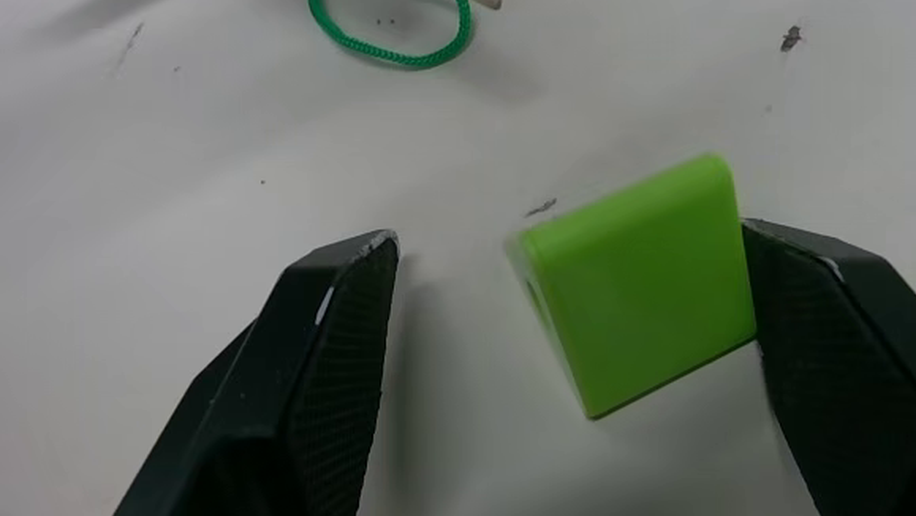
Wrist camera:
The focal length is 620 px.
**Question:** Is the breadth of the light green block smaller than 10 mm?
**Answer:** No

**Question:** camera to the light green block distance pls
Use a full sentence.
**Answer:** The light green block has a depth from the camera of 83 mm.

